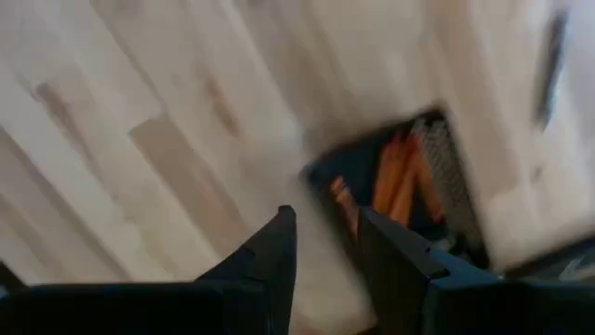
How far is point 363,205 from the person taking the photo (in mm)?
279

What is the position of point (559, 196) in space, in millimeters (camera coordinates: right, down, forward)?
(252, 28, 294)

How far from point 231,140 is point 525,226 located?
0.302 metres

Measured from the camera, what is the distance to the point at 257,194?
0.281m

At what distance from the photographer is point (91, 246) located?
291 millimetres

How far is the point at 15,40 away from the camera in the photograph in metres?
0.232

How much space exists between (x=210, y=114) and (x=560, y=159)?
1.063 feet

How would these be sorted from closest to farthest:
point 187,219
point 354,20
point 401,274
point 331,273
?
1. point 401,274
2. point 354,20
3. point 187,219
4. point 331,273

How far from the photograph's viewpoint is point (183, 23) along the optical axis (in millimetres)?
233

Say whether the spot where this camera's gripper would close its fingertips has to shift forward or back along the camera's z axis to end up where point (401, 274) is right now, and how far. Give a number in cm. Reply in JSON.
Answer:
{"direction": "back", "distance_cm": 3.9}

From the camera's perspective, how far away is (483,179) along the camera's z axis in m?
0.285

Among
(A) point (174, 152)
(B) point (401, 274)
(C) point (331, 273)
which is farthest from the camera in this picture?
(C) point (331, 273)

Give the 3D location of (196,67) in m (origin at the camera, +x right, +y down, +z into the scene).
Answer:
(-0.087, -0.082, 0.244)

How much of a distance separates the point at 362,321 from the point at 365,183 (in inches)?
6.57

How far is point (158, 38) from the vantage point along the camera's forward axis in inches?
9.28

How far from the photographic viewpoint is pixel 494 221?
299 mm

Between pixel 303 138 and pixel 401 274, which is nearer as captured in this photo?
pixel 401 274

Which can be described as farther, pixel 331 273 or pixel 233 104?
pixel 331 273

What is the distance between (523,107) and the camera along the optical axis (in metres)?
0.264

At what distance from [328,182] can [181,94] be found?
14.3cm

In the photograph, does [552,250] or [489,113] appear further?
[552,250]

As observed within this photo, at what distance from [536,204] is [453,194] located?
11.6cm

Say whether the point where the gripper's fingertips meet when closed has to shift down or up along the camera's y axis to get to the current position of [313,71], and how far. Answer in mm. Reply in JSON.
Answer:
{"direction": "up", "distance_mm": 98}

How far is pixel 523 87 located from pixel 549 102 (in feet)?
0.096

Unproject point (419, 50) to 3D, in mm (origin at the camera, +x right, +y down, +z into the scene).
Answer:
(95, -96, 246)

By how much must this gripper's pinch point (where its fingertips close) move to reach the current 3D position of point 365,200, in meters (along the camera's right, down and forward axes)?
(0.047, 0.011, 0.168)

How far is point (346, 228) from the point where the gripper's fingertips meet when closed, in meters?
0.166
